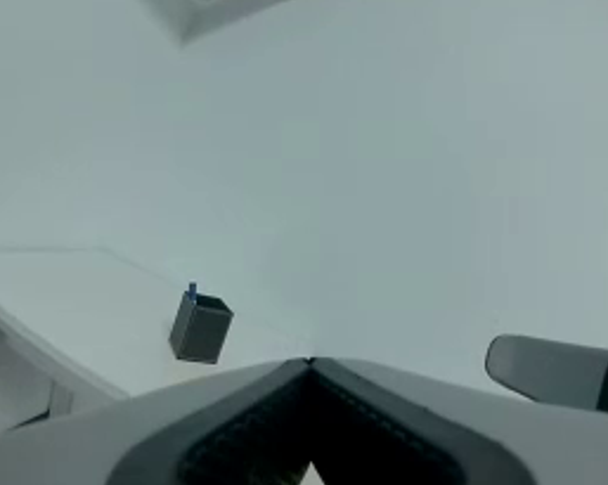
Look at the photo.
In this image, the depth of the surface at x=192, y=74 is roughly 116.8 cm.
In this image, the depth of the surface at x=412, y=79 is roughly 107.0 cm.
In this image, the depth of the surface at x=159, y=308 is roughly 91.3 cm.
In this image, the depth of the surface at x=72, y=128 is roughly 86.9 cm.
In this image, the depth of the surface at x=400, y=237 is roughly 107.5 cm.
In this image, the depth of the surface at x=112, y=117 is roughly 100.7 cm.
